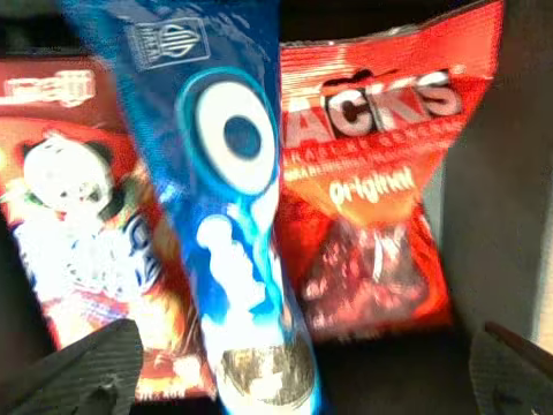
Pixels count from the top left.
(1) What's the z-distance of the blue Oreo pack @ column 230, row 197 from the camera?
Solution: 0.100 metres
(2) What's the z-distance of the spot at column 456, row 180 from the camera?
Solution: 0.180 metres
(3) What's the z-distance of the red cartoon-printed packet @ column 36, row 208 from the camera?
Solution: 0.127 metres
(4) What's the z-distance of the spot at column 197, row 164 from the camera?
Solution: 0.096 metres
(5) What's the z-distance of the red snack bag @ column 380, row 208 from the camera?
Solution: 0.133 metres
